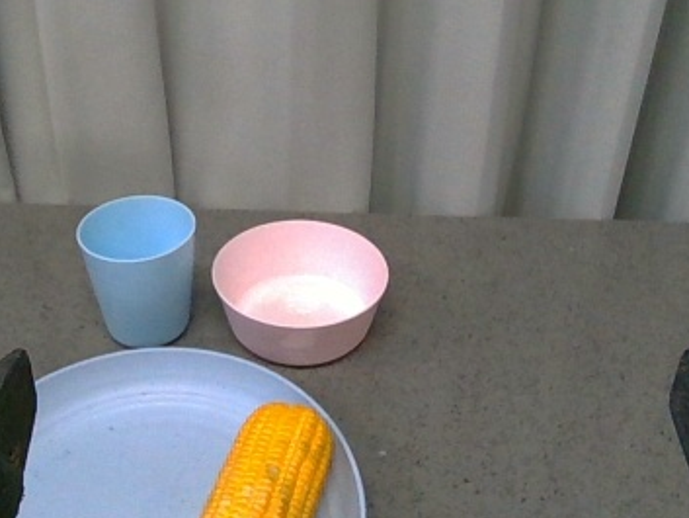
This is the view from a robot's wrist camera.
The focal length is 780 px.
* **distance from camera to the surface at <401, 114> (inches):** 26.0
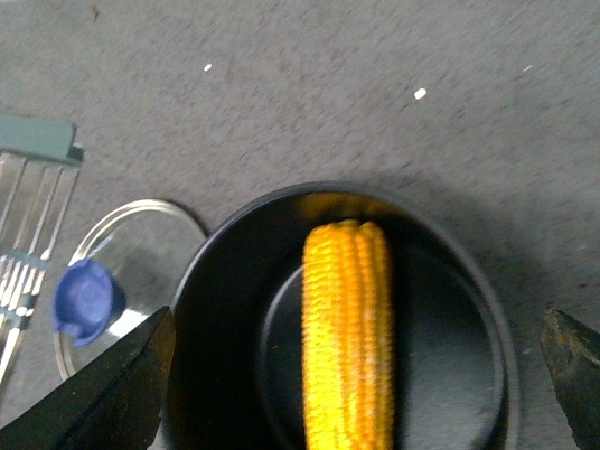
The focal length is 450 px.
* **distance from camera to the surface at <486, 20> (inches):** 10.9
